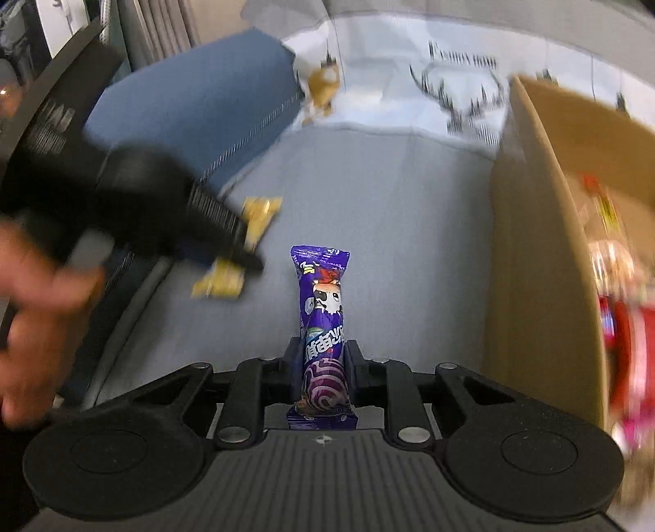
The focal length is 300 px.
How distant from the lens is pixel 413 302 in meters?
0.226

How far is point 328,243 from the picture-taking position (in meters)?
0.271

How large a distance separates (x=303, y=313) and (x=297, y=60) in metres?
0.422

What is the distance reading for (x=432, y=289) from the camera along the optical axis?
0.758 feet

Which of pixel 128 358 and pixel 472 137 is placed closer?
pixel 128 358

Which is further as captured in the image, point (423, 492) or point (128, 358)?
point (128, 358)

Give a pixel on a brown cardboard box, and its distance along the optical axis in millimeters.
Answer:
(536, 254), 127 millimeters

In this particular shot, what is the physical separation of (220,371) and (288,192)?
8.01 inches

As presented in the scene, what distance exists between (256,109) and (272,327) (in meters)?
0.305

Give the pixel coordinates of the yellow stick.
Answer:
[256,217]

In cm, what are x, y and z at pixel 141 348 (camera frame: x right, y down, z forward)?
(-15.7, 6.4, 22.5)

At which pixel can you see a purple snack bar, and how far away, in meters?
(324, 319), 0.146 meters

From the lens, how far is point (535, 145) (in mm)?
141

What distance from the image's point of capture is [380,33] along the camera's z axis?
39.8cm

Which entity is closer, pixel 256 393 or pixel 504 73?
pixel 256 393

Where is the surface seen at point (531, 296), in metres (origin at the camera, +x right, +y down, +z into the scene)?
(0.102, 0.010, 0.125)

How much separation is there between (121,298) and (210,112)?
21.9cm

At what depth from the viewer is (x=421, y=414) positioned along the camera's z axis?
64mm

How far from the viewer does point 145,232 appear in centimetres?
12.8

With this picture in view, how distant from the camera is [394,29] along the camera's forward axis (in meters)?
0.387
